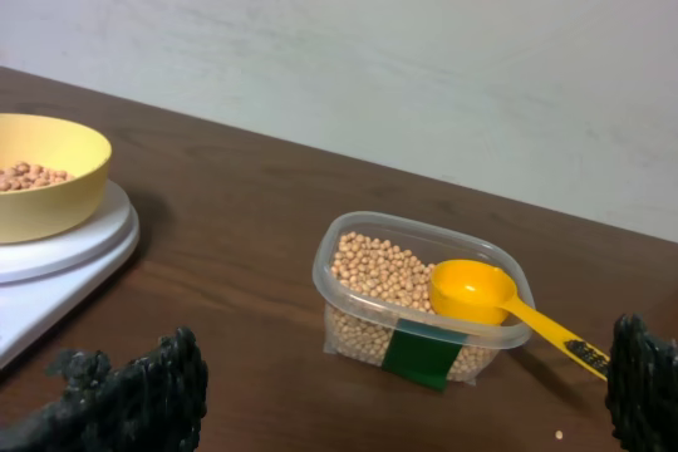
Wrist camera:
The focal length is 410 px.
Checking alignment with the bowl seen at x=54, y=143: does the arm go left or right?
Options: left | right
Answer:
left
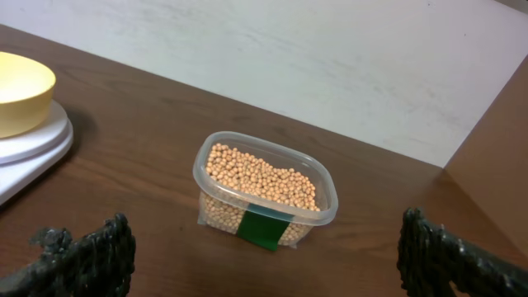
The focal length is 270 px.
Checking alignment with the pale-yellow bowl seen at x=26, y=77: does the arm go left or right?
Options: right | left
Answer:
left
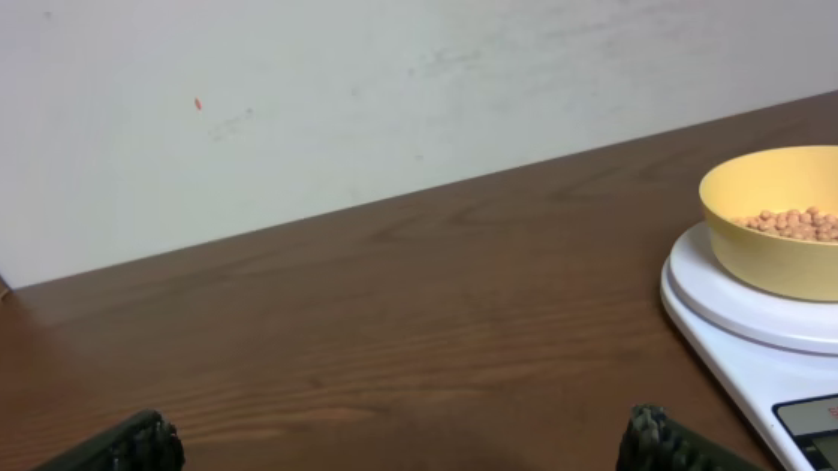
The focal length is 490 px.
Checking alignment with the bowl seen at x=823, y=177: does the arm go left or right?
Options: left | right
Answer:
right
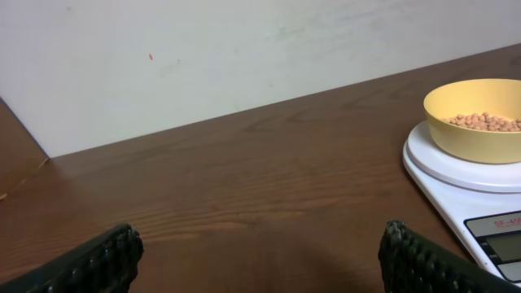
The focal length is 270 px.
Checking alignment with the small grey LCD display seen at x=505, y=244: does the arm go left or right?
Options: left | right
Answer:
right
